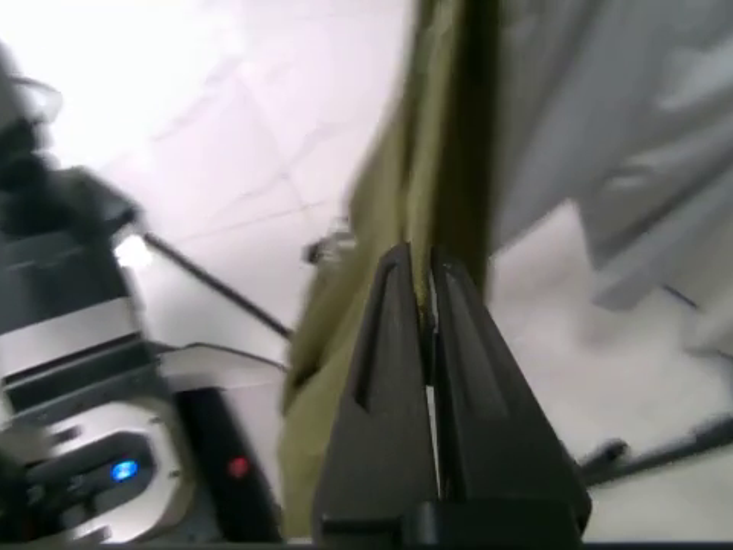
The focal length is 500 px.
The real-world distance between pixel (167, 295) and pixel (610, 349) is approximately 3 feet.
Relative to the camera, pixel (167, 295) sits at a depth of 4 feet.
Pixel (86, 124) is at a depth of 5 feet.
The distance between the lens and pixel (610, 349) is 4 feet.
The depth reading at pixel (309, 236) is 4 feet.
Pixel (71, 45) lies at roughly 5 feet from the camera.
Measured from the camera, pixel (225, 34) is 6 feet away.
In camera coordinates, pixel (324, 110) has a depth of 5 feet.
